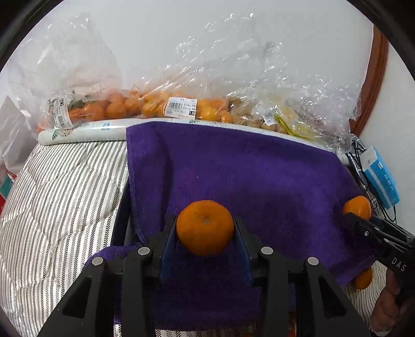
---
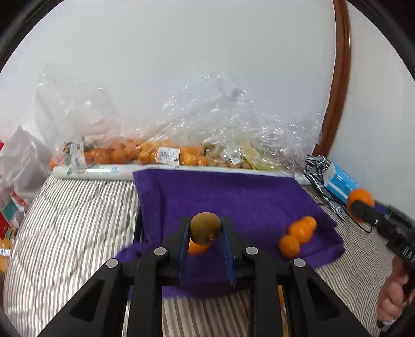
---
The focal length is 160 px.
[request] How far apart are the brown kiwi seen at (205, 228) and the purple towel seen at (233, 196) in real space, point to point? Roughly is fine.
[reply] 20 cm.
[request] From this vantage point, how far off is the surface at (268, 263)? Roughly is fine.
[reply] 6 cm.
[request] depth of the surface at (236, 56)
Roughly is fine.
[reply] 33 cm.
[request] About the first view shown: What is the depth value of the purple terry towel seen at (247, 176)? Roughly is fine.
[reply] 19 cm.
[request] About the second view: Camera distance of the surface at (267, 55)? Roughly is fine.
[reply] 34 cm.
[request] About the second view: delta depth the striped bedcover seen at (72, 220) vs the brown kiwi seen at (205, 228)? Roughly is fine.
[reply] 8 cm.
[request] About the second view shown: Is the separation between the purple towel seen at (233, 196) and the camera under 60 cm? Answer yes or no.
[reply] Yes.
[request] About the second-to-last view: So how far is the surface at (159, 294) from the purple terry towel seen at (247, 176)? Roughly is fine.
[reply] 16 cm.
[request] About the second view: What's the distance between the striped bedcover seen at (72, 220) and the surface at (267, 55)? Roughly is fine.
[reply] 62 cm.
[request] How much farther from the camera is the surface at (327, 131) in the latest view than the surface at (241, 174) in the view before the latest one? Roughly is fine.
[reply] 33 cm.
